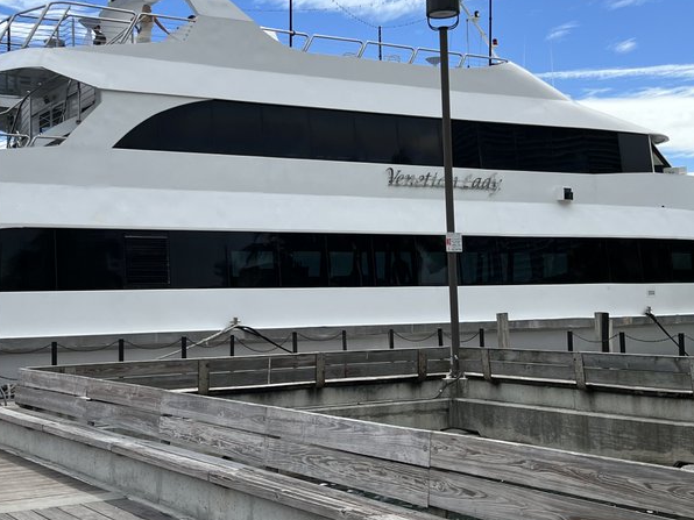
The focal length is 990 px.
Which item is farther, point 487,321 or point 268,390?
point 487,321

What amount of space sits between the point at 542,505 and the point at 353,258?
1546 centimetres

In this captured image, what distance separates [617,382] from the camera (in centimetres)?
1350

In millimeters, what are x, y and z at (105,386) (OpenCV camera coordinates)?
(-2137, 1119, 8693)

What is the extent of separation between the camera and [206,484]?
638 centimetres

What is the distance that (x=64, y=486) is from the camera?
7752 mm

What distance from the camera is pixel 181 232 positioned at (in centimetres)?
1770

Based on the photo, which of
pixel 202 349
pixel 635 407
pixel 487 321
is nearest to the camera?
pixel 635 407

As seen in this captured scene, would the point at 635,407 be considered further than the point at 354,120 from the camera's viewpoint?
No

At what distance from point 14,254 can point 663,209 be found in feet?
50.0

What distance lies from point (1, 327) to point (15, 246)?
1.36 m

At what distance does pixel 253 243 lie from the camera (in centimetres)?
1854

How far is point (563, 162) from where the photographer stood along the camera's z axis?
23.3m

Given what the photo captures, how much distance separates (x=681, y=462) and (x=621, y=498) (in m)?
7.90

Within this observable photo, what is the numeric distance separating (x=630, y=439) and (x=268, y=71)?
10.7 meters

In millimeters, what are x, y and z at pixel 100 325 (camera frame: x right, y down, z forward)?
(-4220, 1112, 16810)

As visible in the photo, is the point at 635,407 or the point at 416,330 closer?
the point at 635,407

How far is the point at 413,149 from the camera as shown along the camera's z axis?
2123 centimetres

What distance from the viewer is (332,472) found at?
5.57 meters

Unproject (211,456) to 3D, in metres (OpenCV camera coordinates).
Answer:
(-0.95, 1.36, 6.89)

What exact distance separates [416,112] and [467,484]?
55.9ft

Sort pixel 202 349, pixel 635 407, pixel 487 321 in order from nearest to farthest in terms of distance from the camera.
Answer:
1. pixel 635 407
2. pixel 202 349
3. pixel 487 321

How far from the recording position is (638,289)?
23321 mm
